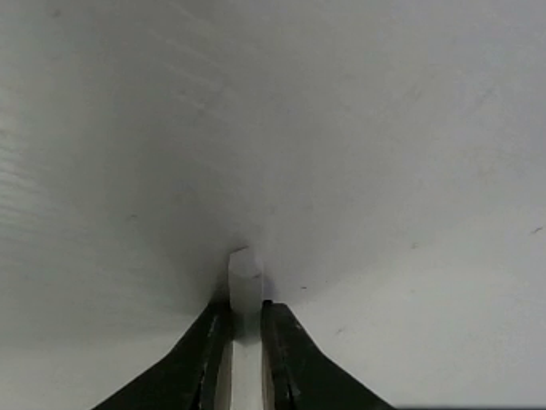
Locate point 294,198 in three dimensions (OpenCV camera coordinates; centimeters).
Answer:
(0.4, -0.1, 12.2)

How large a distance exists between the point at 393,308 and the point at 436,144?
0.06m

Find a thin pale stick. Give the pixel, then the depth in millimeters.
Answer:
(246, 275), 130 millimeters

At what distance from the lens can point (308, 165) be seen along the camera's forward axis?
0.12 m

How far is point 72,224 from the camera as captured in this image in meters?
0.11

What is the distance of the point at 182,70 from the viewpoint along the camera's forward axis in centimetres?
9.3

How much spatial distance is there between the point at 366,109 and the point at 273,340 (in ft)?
0.15

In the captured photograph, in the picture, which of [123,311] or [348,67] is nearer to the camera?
[348,67]

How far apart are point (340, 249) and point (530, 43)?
5.6 centimetres

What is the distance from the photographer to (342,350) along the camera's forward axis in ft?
0.58

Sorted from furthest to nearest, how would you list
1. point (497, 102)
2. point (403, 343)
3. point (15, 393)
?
point (403, 343) → point (15, 393) → point (497, 102)

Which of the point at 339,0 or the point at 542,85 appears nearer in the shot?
the point at 339,0

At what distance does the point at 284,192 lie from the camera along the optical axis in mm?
120

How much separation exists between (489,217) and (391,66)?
0.06m

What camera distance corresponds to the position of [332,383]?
0.299 feet

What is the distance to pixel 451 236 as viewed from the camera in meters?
0.15

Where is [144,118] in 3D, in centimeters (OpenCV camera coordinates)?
(-2.0, -1.3, 9.7)

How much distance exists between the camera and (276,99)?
103mm
